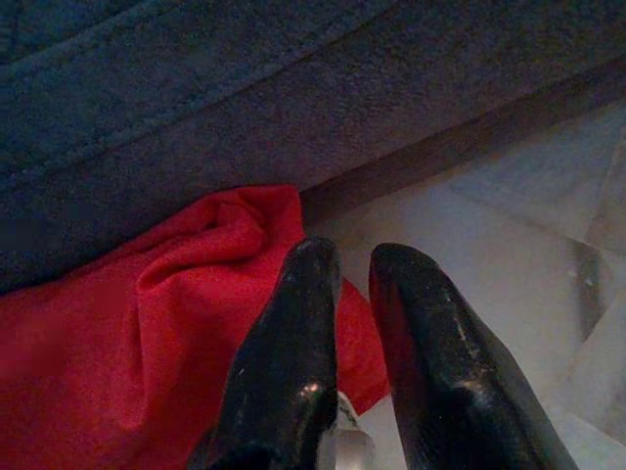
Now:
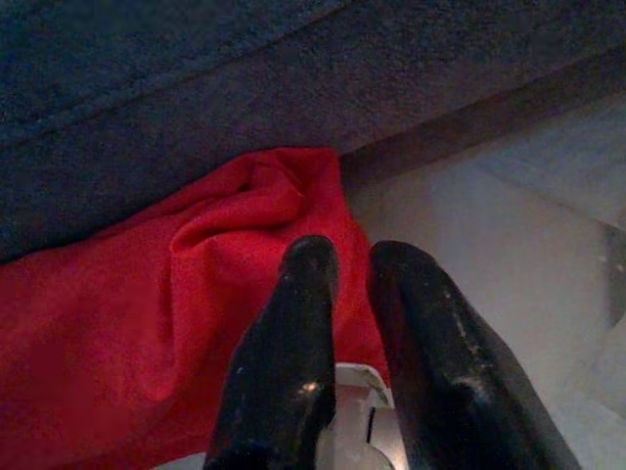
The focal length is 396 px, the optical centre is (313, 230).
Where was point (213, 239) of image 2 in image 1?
[181, 274]
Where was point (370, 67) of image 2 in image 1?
[319, 114]
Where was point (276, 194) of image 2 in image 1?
[239, 231]
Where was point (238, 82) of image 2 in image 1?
[197, 133]
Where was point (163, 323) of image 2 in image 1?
[134, 358]
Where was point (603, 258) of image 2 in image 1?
[574, 274]
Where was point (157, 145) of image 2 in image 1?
[126, 190]
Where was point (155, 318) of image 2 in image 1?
[126, 353]
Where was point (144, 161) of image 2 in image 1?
[114, 205]
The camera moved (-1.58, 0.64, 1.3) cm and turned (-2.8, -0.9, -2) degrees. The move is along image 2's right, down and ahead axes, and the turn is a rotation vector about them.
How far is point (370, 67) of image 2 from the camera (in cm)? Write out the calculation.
In image 1: (319, 114)
Lens distortion: small
Without the rotation = (319, 114) rotated by (2.8, 0.9, 2) degrees = (330, 93)
Disparity in x = 330 - 370 = -40 px
Pixels from centre = 330 - 313 = 17 px
Depth = (focal length * move right - pixels from centre * move ahead) / disparity = (396 * (-1.58) - 17 * 1.3) / (-40) = (-625.68 - 22.1) / (-40) = -647.78 / (-40) = 16.2 cm
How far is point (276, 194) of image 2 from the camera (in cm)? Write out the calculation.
In image 1: (239, 231)
Lens distortion: small
Without the rotation = (239, 231) rotated by (2.8, 0.9, 2) degrees = (246, 209)
Disparity in x = 246 - 276 = -30 px
Pixels from centre = 246 - 313 = -67 px
Depth = (focal length * move right - pixels from centre * move ahead) / disparity = (396 * (-1.58) - (-67) * 1.3) / (-30) = (-625.68 - (-87.1)) / (-30) = -538.58 / (-30) = 18.0 cm
